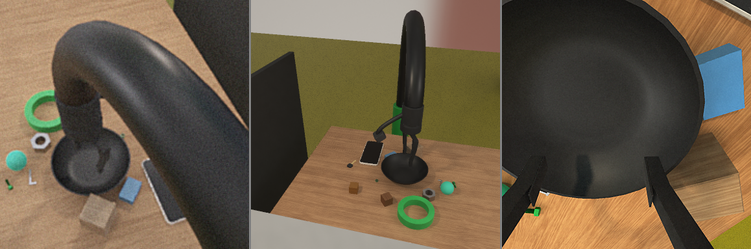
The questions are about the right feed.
<question>Estimate depth: the block seen at (722, 80). Use a full sentence.</question>
<answer>The picture puts the block seen at (722, 80) at a depth of 14.6 centimeters.</answer>
<question>Estimate depth: the bolt seen at (534, 211). Use a full sentence.</question>
<answer>The picture puts the bolt seen at (534, 211) at a depth of 24.3 centimeters.</answer>
<question>Estimate depth: the bowl seen at (579, 91). Use a full sentence.</question>
<answer>The picture puts the bowl seen at (579, 91) at a depth of 15.9 centimeters.</answer>
<question>Estimate depth: the spot at (601, 97). Use a full sentence.</question>
<answer>The picture puts the spot at (601, 97) at a depth of 16.3 centimeters.</answer>
<question>Estimate depth: the spot at (516, 119). Use a full sentence.</question>
<answer>The picture puts the spot at (516, 119) at a depth of 16.0 centimeters.</answer>
<question>Estimate depth: the spot at (576, 181). Use a full sentence.</question>
<answer>The picture puts the spot at (576, 181) at a depth of 18.6 centimeters.</answer>
<question>Depth of the spot at (629, 228) minus depth of the spot at (522, 11)? Use a full sentence.</question>
<answer>Relative to the spot at (522, 11), the spot at (629, 228) is further back by 18.0 centimeters.</answer>
<question>Depth-wise, the spot at (732, 0) or the spot at (508, 169): which comes first? Use a full sentence.</question>
<answer>Between the spot at (732, 0) and the spot at (508, 169), the lens is nearest to the spot at (732, 0).</answer>
